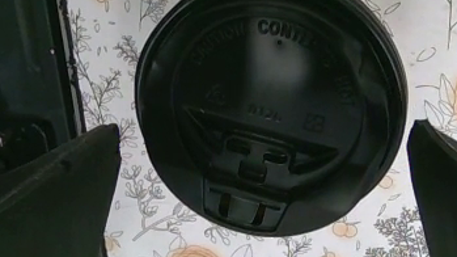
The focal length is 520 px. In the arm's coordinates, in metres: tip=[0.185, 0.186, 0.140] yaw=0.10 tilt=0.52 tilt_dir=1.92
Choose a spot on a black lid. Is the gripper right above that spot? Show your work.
Black lid: pixel (271, 84)
Where the gripper would land: (266, 121)
Gap right in the image ~ 0.002 m
Gap up in the image ~ 0.012 m
Image right, in the arm's axes = (cos(yaw), sin(yaw)) = (cos(0.10), sin(0.10)) = (0.995, 0.100)
Image up, in the arm's axes = (-sin(yaw), cos(yaw)) = (-0.100, 0.995)
Move = gap right * image right + gap up * image up = 0.002 * (0.995, 0.100) + 0.012 * (-0.100, 0.995) = (0.001, 0.012) m
Goal = tip + move = (0.185, 0.186) + (0.001, 0.012) = (0.186, 0.198) m
Distance to move = sqrt(0.001**2 + 0.012**2) = 0.012 m
Lined up (within 0.02 m)? 0.012 < 0.02, so yes
